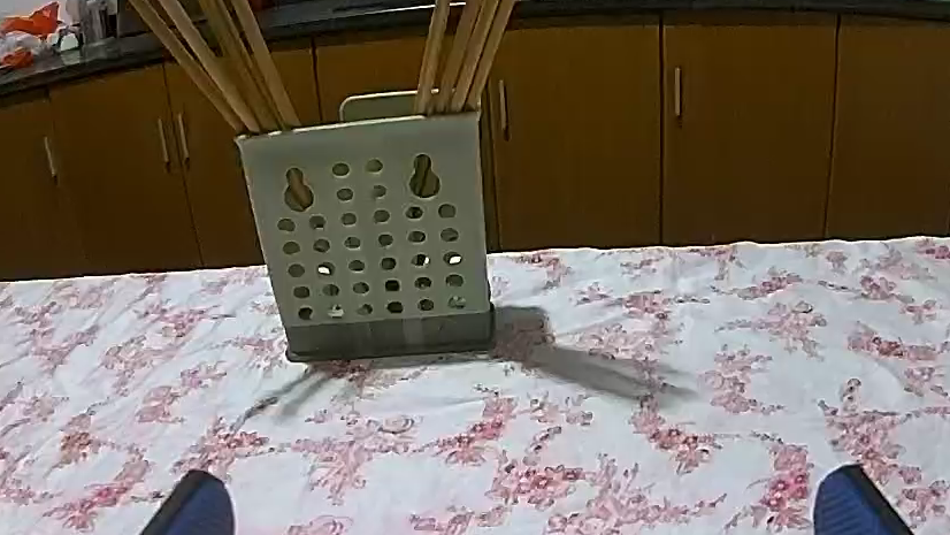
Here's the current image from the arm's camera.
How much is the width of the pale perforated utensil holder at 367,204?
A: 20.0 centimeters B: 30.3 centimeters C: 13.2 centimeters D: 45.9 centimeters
C
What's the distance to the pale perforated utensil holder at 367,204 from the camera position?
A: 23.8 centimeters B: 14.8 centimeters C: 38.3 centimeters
C
